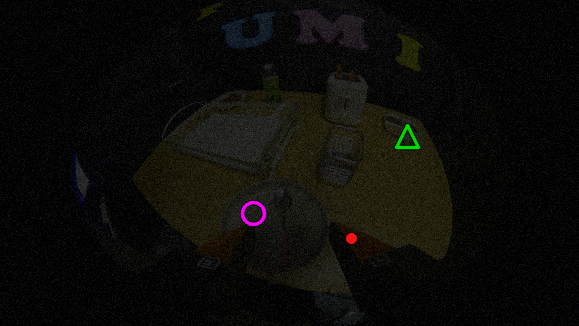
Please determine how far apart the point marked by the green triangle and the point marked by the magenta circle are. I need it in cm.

The distance of the point marked by the green triangle from the point marked by the magenta circle is about 52.7 cm.

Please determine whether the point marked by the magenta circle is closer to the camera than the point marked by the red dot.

nope

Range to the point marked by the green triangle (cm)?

The camera is separated from the point marked by the green triangle by 38.4 cm.

